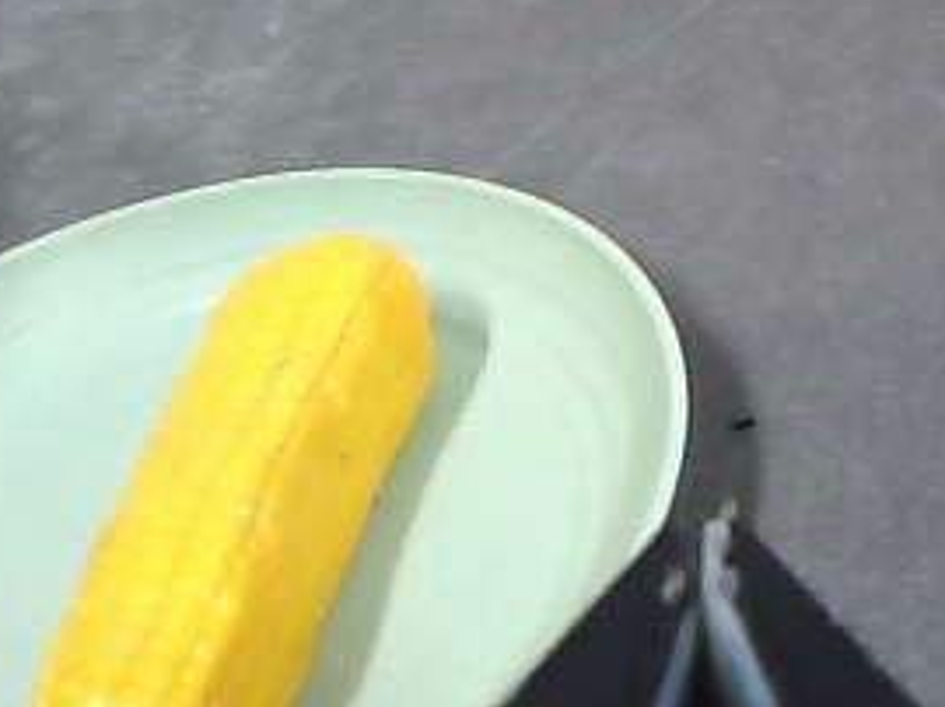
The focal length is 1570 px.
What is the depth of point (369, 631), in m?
0.283
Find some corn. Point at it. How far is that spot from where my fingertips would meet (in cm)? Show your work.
Where the fingertips would meet: pixel (702, 562), depth ≈ 13.4 cm
Corn: pixel (222, 558), depth ≈ 25.3 cm
Ahead = object depth − fingertip depth = 25.3 − 13.4 = 11.9 cm
Right of the fingertips ≈ -7.7 cm
Down from the fingertips ≈ 2.2 cm
Straight-line distance = √(ahead² + right² + down²) = √(11.9² + (-7.7)² + 2.2²) = 14.3 cm
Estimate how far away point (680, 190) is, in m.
0.387
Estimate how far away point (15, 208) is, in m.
0.432
